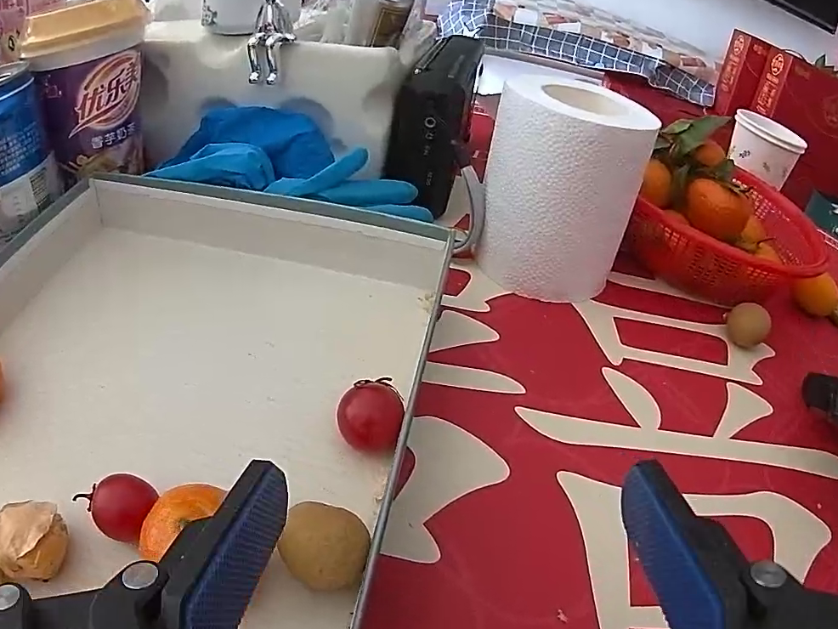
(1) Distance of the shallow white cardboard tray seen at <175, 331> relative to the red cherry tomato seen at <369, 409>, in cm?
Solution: about 10.1 cm
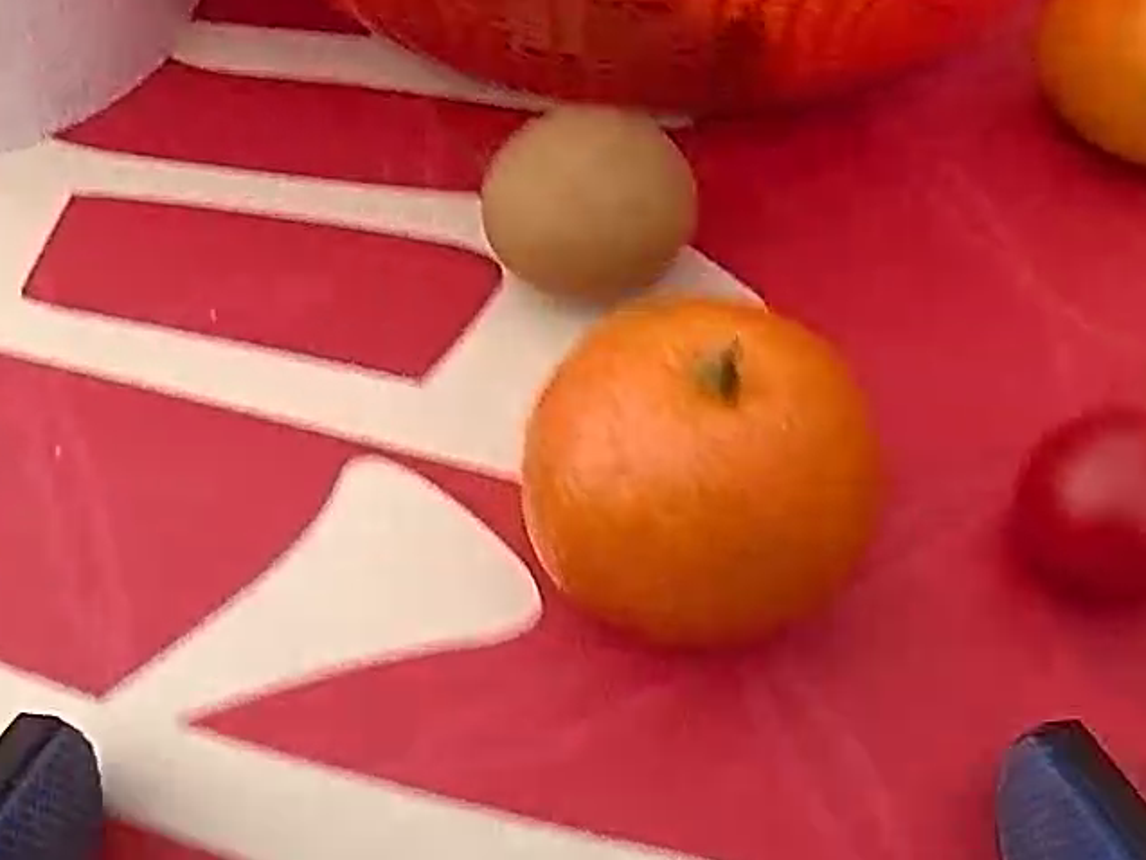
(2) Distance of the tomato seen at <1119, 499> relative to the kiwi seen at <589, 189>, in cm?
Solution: about 7.2 cm
